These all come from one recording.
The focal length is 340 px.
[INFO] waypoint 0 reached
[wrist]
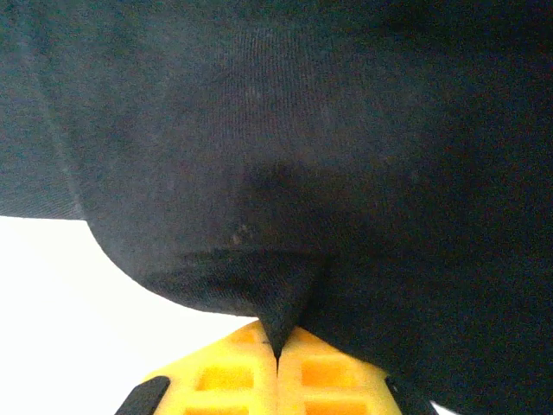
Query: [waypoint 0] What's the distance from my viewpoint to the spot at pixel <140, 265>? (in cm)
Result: The depth is 10.4 centimetres.
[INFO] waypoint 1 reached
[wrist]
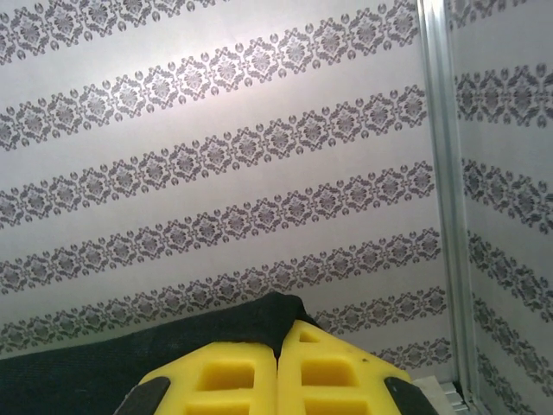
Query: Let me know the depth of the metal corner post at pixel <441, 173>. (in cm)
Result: 60.8 centimetres, roughly.
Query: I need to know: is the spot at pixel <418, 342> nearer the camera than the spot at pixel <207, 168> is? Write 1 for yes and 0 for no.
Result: 0
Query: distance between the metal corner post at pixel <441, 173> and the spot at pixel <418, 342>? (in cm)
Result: They're about 38.0 centimetres apart.
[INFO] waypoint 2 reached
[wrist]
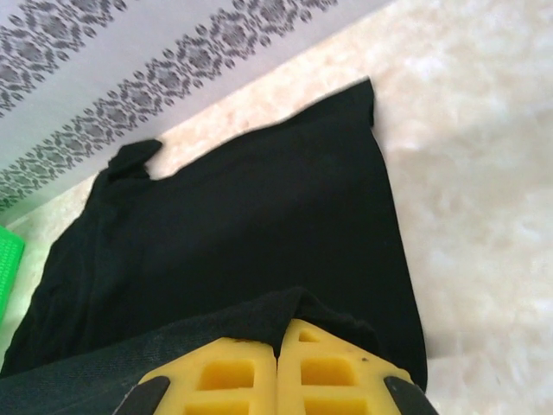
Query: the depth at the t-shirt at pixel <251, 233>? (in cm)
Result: 35.3 centimetres or so.
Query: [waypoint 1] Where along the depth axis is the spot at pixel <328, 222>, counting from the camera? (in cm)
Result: The camera is 65.7 centimetres from the spot at pixel <328, 222>.
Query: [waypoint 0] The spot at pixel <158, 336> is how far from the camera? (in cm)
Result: Its depth is about 10.8 centimetres.
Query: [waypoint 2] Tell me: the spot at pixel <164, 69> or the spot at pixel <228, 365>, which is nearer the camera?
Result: The nearer one is the spot at pixel <228, 365>.
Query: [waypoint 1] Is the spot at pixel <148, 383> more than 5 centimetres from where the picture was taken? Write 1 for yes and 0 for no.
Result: 1
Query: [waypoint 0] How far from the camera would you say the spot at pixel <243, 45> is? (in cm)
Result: Roughly 9.4 centimetres from the viewpoint.
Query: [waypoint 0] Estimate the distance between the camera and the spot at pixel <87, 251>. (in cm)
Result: Roughly 10.5 centimetres from the viewpoint.
